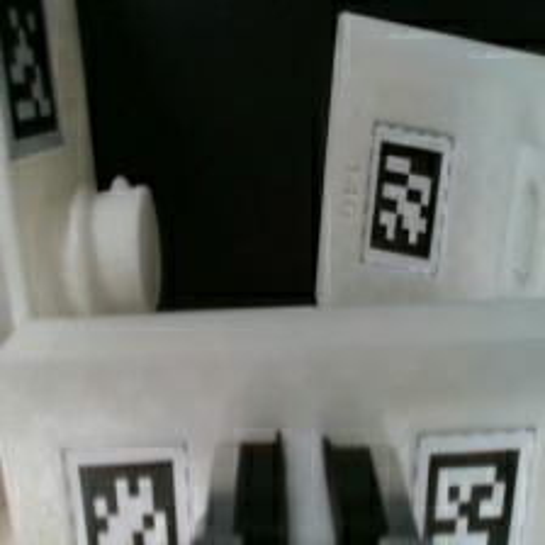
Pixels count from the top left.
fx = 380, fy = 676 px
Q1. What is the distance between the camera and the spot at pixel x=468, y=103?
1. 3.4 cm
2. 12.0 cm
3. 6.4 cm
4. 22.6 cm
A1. 2

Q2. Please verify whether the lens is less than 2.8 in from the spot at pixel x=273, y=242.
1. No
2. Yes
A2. 1

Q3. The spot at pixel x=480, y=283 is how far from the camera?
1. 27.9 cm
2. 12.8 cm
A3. 2

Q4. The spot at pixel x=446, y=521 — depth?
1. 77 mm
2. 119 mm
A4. 1

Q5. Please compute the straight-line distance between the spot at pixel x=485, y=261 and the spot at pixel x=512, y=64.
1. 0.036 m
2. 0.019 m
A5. 1

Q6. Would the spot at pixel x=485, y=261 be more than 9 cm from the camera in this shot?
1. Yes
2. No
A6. 1

